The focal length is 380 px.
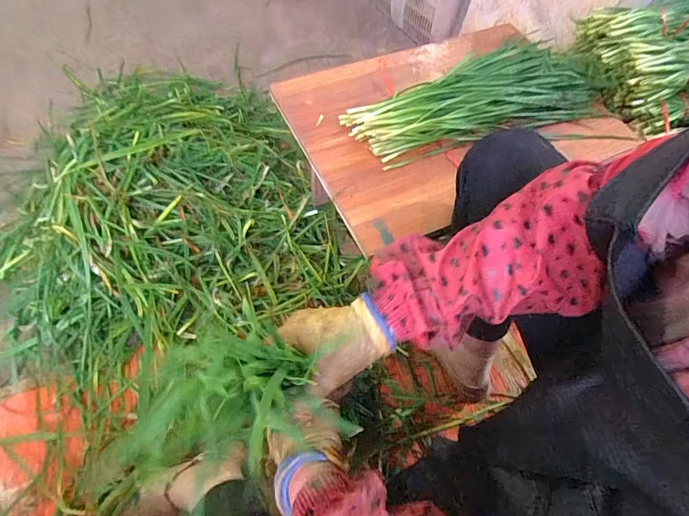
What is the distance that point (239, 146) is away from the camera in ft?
2.662

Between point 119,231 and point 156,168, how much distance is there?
0.137 meters

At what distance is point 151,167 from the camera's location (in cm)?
70.6

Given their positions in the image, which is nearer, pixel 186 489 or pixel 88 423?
pixel 186 489

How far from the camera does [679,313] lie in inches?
8.69

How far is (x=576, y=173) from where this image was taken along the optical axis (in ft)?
0.967

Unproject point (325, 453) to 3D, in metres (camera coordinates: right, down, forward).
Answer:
(-0.015, 0.161, 0.310)

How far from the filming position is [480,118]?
59.1 centimetres

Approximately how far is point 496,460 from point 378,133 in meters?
0.443

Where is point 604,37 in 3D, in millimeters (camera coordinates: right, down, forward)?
(448, -380, 653)

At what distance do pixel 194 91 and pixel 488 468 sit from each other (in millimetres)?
1036

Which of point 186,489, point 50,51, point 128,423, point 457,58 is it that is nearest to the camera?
point 186,489

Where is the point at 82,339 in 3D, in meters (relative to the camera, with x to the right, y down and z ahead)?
(-0.469, 0.145, 0.676)

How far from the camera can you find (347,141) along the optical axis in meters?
0.600

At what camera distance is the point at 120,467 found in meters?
0.587

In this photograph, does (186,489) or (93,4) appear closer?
(186,489)

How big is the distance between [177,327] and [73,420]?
0.213 metres

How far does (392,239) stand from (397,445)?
0.362 metres

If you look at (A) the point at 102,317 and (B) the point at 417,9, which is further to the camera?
(B) the point at 417,9

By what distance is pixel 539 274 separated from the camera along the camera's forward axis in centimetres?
29.9

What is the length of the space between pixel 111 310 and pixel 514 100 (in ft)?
2.578

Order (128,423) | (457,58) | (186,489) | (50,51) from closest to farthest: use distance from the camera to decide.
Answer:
(186,489)
(128,423)
(457,58)
(50,51)

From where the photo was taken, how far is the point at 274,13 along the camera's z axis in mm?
1212
